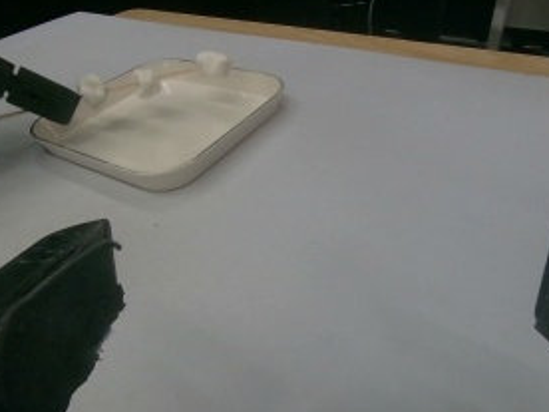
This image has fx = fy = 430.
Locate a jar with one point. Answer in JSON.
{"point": null}
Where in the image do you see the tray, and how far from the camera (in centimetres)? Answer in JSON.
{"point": [160, 174], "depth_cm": 25.6}
